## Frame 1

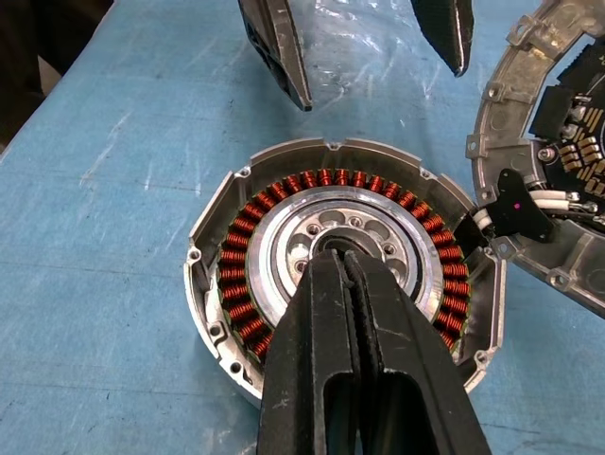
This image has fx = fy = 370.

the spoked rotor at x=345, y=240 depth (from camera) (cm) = 11.9
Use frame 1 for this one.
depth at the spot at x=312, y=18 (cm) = 23.8
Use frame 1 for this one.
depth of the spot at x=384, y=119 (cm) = 19.2
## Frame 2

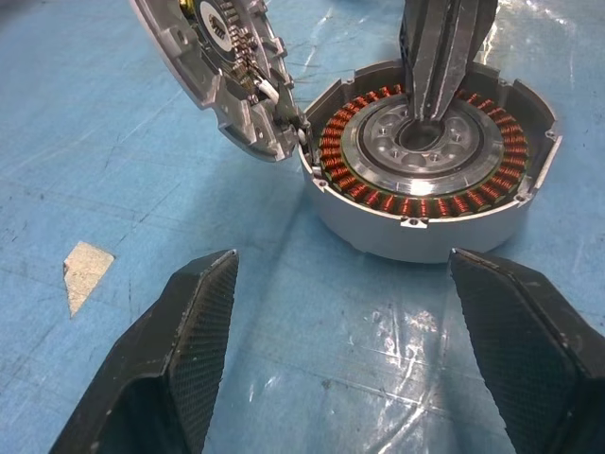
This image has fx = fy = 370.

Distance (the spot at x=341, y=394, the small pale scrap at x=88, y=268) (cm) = 11.9
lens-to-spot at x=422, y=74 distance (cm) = 14.2
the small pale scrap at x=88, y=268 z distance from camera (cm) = 16.1
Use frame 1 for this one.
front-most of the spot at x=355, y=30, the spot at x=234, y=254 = spot at x=234, y=254
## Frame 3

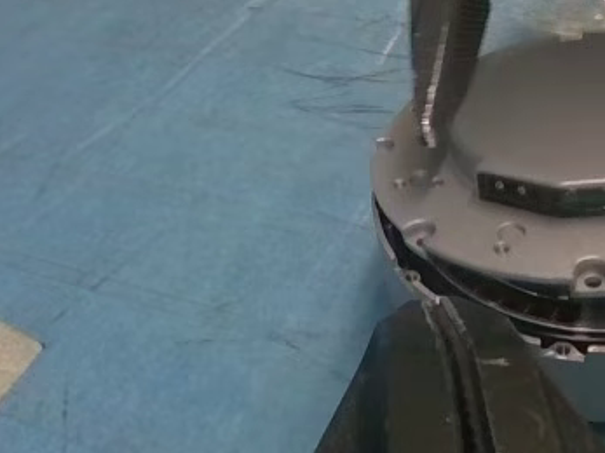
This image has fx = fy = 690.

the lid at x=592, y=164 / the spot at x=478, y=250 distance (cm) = 2.6
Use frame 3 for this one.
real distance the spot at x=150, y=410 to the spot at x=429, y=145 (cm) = 9.0
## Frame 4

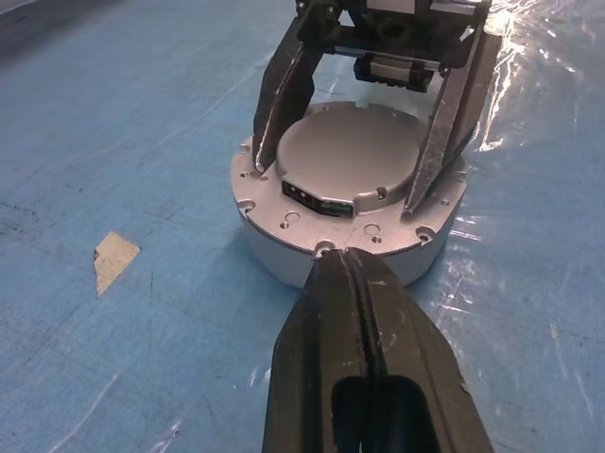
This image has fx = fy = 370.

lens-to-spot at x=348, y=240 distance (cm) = 12.5
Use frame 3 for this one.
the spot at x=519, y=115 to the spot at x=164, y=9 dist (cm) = 22.8
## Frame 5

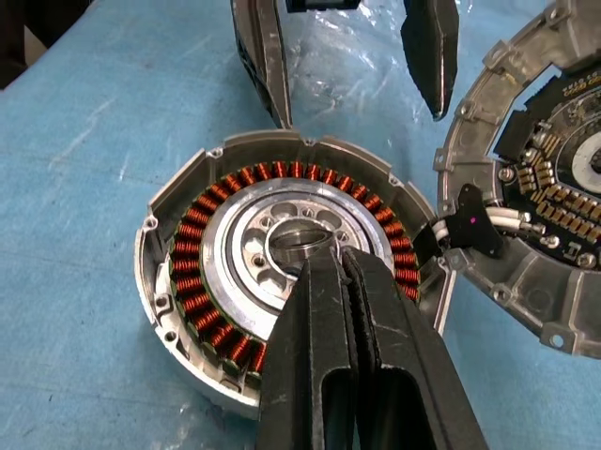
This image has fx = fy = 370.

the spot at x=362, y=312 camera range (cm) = 6.8
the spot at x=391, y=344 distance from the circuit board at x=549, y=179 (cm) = 6.8
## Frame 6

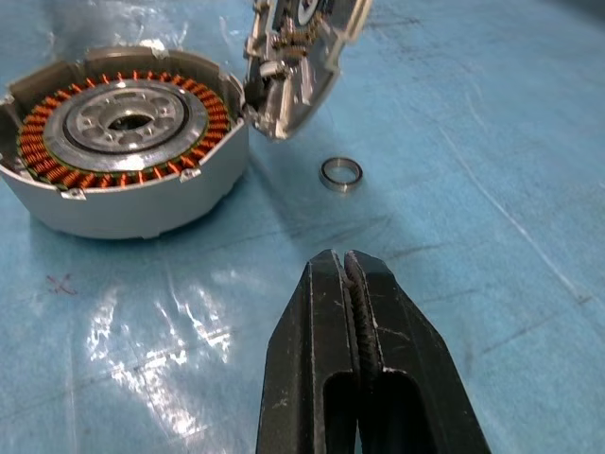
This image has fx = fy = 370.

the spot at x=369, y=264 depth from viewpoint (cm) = 8.6
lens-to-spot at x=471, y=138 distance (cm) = 20.3
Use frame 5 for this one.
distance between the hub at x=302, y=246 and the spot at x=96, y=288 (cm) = 7.2
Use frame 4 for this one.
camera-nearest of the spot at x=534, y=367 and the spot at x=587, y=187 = spot at x=534, y=367
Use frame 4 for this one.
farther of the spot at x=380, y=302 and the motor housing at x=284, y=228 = motor housing at x=284, y=228
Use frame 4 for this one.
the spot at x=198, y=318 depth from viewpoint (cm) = 15.3
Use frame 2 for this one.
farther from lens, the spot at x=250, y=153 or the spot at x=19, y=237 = spot at x=19, y=237
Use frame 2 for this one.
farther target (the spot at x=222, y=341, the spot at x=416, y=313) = spot at x=416, y=313
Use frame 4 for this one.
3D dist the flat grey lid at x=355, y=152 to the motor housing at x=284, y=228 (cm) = 3.9
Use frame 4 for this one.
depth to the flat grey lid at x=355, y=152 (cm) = 13.9
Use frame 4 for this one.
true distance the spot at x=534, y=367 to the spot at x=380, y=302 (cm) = 9.3
